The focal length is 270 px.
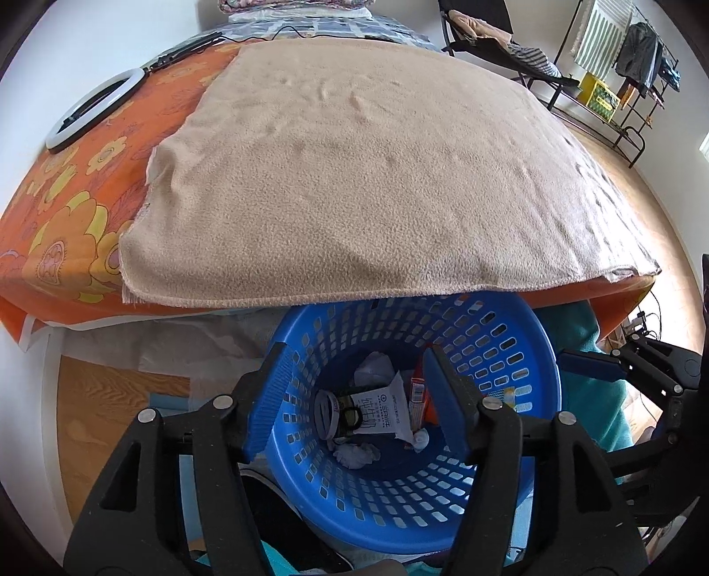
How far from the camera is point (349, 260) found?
14.9cm

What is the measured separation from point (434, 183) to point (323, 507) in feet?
0.810

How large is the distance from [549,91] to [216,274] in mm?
2473

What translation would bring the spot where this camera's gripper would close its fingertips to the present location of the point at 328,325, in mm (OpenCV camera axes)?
(-26, 9, 129)

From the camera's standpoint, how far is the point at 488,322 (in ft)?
0.844

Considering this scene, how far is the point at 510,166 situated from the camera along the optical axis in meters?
0.226

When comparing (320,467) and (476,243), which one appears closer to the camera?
(476,243)

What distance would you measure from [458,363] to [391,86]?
0.363 m

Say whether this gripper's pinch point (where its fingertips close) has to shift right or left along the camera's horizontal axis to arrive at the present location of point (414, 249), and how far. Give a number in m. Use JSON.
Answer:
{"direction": "right", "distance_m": 0.034}

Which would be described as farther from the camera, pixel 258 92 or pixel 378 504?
pixel 258 92

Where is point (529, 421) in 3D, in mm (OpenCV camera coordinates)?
(58, 47, 68)

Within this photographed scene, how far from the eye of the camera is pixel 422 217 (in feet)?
0.568

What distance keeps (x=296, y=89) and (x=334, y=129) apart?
0.341 feet

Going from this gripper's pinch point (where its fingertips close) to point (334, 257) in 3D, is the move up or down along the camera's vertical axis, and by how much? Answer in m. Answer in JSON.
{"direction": "up", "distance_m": 0.047}

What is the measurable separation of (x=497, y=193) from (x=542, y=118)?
367 millimetres

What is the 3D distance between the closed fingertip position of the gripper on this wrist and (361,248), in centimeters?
5.7

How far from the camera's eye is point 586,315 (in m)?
0.345

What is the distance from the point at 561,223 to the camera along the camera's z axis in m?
0.199

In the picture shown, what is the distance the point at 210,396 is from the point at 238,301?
1.082 ft

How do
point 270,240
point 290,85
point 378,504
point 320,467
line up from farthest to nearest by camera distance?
point 290,85
point 320,467
point 378,504
point 270,240

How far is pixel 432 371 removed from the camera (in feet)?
0.334

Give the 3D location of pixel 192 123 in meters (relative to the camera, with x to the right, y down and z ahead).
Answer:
(-0.159, -0.152, 0.199)

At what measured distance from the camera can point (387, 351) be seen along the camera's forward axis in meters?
0.418

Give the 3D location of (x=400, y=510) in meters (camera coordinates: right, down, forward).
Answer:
(0.041, 0.210, 0.180)

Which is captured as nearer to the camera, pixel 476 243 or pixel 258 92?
pixel 476 243

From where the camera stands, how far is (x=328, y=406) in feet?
1.169

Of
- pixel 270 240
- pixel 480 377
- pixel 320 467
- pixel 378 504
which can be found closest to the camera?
pixel 270 240
